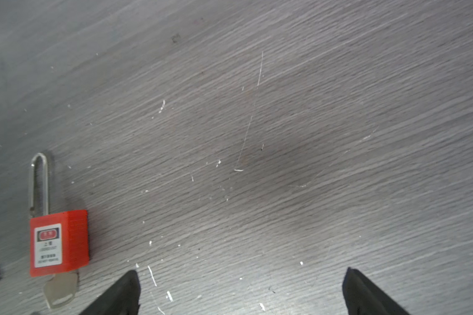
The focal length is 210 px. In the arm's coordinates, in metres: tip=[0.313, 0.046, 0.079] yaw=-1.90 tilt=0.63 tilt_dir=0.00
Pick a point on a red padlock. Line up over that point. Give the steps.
Red padlock: at (58, 230)
Going straight down, the gripper lands at: (262, 242)
Error right in the image ≈ -0.167 m
Error up in the image ≈ 0.007 m
Image right, in the arm's axes = (cos(yaw), sin(yaw)) = (cos(-1.90), sin(-1.90)) = (-0.323, -0.946)
Image up, in the arm's axes = (-sin(yaw), cos(yaw)) = (0.946, -0.323)
Move = error right · image right + error up · image up = -0.167 · (-0.323, -0.946) + 0.007 · (0.946, -0.323) = (0.061, 0.156) m
Goal = tip + move = (0.313, 0.046) + (0.061, 0.156) = (0.374, 0.202) m
Length of the move = √(0.061² + 0.156²) = 0.168 m
Lined up already (within 0.02 m)? 0.168 ≥ 0.02, so no
